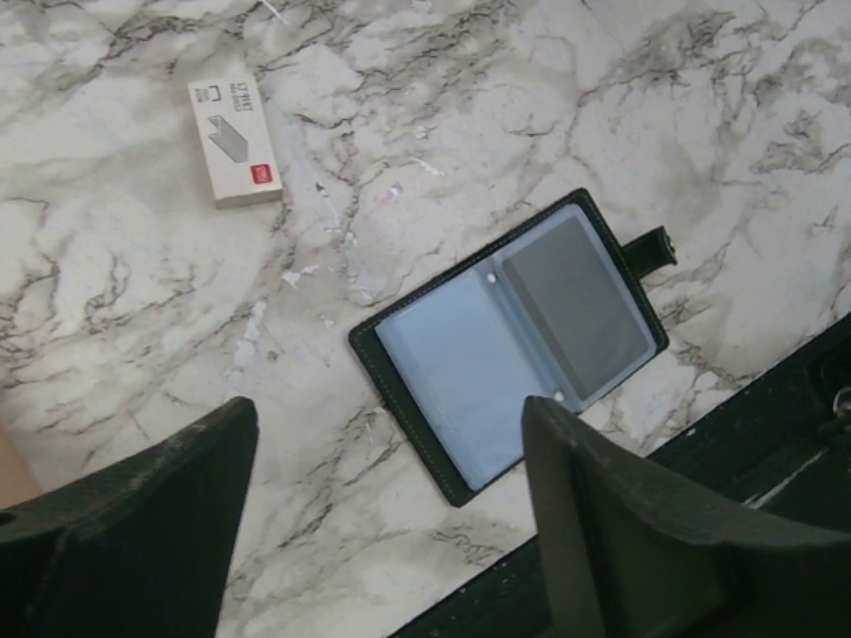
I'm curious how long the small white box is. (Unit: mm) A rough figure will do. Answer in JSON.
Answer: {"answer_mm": 56}
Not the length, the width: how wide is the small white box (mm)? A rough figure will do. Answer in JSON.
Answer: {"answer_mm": 29}
